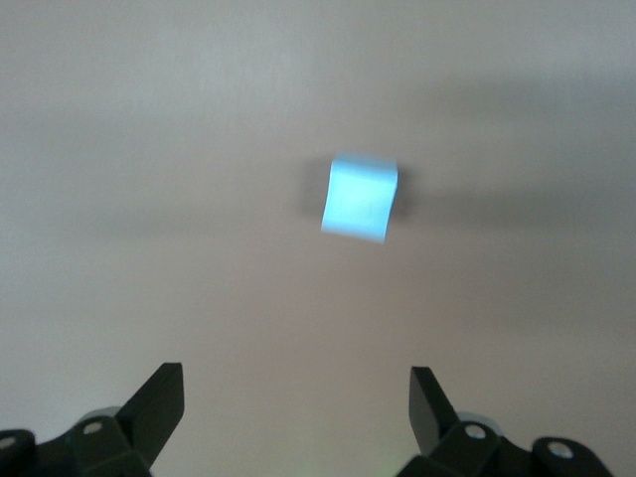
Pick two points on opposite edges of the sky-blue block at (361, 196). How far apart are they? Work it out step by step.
True size ~ 5.9 cm
Endpoints: (328, 190), (392, 202)
Apparent size = sqrt((392 - 328)**2 + (202 - 190)**2) = 65 px
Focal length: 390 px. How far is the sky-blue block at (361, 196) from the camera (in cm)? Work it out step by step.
Depth = focal length * true size / apparent size = 390 * 5.9 / 65 = 35.4 cm
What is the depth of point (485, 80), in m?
0.35
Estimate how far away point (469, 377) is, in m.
0.47
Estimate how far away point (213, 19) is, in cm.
36.2
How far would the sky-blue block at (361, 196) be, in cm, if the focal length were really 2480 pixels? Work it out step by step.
Depth = focal length * true size / apparent size = 2480 * 5.9 / 65 = 225.1 cm
